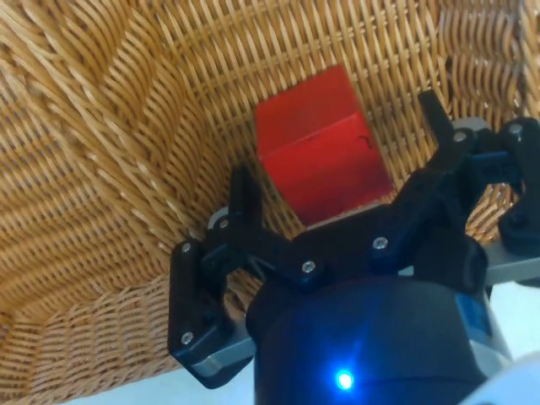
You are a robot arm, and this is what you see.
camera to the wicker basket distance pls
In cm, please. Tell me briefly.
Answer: The wicker basket is at a depth of 21.6 centimeters.
